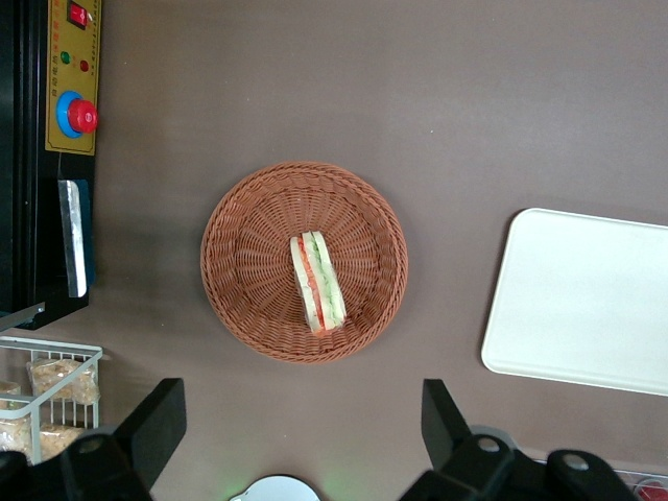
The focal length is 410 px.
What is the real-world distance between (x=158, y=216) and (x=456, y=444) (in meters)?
0.607

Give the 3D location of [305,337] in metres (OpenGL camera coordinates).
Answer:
(-0.048, -0.126, -0.625)

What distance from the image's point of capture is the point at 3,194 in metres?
0.476

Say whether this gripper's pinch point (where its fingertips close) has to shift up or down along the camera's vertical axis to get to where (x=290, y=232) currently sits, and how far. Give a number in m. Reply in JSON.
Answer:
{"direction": "up", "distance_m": 0.088}

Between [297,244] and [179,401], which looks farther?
[297,244]

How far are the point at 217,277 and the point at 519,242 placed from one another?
1.483ft

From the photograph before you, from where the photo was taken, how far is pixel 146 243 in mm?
631

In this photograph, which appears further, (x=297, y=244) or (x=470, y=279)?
(x=470, y=279)

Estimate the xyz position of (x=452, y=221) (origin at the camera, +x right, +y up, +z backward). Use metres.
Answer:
(0.174, 0.051, -0.607)

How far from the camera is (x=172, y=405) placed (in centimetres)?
13.7

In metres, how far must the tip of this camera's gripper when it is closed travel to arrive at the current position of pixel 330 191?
0.447

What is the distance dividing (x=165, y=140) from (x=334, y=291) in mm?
338

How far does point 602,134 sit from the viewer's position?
574mm

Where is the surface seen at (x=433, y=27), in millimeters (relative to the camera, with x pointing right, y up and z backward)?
(133, 314, -554)

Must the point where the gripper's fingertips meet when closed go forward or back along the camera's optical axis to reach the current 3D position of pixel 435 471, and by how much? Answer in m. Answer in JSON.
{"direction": "back", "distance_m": 0.075}

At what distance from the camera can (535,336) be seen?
63.8 centimetres

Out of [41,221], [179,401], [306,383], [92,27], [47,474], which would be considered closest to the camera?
[47,474]

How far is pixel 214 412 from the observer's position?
691 millimetres

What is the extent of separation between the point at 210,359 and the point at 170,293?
12.7 centimetres

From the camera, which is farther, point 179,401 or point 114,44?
point 114,44

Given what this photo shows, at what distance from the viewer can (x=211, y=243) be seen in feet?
1.883

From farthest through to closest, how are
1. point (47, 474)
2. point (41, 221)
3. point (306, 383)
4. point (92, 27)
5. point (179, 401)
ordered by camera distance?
point (306, 383), point (92, 27), point (41, 221), point (179, 401), point (47, 474)

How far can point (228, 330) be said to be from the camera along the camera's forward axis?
658 millimetres

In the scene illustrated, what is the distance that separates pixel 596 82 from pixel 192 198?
603mm

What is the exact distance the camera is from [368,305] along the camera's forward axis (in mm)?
611

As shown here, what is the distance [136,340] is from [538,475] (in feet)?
2.263

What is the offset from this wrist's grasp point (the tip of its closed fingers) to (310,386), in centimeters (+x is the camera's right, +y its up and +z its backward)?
(-3.2, -16.5, -51.1)
